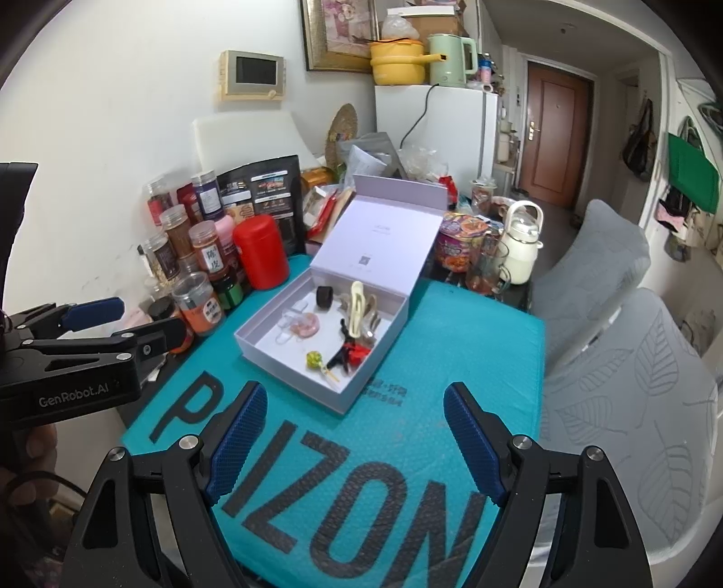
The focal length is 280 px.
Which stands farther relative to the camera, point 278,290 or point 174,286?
point 278,290

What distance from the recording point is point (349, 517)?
0.275 meters

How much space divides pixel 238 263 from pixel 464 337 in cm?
52.1

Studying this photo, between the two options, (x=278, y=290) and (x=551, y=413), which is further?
(x=278, y=290)

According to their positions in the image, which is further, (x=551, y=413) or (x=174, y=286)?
(x=174, y=286)

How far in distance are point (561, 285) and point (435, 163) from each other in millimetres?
563

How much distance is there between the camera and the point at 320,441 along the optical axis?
35.8cm

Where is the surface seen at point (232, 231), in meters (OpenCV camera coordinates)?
(-0.274, -0.171, 0.561)

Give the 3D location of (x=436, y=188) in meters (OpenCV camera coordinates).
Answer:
(0.167, -0.246, 0.518)

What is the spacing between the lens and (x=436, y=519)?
0.263m

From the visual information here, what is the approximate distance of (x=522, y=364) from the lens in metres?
0.413

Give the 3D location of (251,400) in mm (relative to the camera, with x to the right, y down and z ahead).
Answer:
(-42, 37, 103)

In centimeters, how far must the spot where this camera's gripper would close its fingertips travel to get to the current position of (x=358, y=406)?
29.2

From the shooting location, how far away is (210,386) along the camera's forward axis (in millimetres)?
430

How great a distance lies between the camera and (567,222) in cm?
252.2

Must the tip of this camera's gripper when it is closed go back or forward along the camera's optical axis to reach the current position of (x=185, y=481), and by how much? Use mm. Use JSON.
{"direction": "back", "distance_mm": 70}

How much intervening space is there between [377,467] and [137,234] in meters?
0.668

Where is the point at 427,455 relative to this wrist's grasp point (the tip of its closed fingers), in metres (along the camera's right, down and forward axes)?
(0.097, 0.163, 0.204)

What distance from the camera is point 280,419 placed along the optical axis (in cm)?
38.7

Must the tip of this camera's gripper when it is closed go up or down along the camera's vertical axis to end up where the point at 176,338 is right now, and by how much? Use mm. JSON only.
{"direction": "up", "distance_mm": 19}

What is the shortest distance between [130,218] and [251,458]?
21.92 inches

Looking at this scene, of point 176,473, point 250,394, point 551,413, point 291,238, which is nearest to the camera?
point 176,473

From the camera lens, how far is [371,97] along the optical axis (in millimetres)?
995

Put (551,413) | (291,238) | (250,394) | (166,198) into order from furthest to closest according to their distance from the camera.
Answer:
(291,238), (166,198), (551,413), (250,394)

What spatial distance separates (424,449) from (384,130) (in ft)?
3.863

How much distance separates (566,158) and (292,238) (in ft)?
12.822

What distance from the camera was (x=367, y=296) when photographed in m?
0.512
